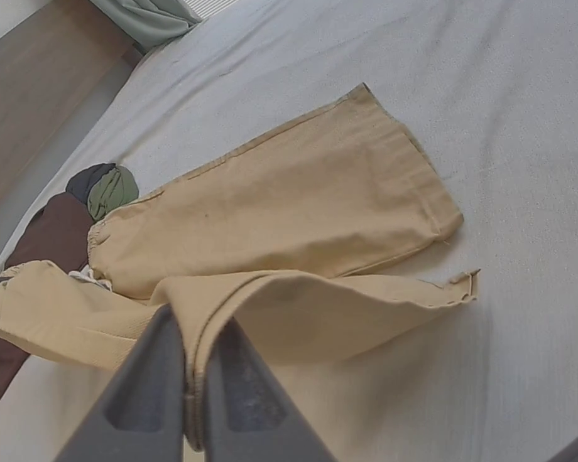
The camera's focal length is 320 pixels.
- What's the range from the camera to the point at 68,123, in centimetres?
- approx. 95.8 centimetres
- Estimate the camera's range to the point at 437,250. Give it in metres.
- approx. 0.252 metres
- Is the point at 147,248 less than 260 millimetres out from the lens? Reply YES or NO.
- NO
